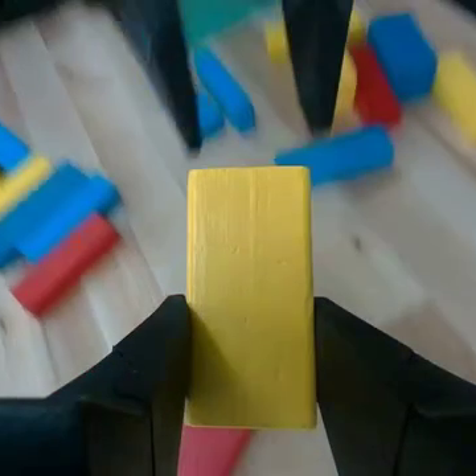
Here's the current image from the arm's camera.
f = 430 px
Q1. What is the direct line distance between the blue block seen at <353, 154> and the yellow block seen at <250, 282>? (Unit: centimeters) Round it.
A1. 21 centimeters

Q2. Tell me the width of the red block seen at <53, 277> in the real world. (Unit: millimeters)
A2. 25 millimeters

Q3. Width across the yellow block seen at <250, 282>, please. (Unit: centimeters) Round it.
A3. 3 centimeters

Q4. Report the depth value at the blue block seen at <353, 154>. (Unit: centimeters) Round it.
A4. 28 centimeters

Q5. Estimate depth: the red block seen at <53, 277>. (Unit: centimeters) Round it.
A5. 27 centimeters

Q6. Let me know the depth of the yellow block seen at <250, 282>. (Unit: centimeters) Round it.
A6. 10 centimeters

